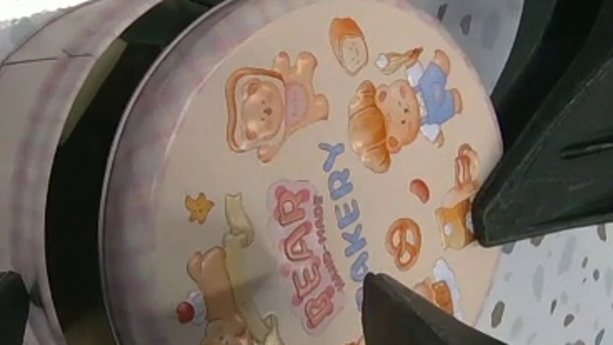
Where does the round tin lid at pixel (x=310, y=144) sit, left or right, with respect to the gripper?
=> right
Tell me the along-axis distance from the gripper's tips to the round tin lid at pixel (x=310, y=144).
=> 3.3 cm
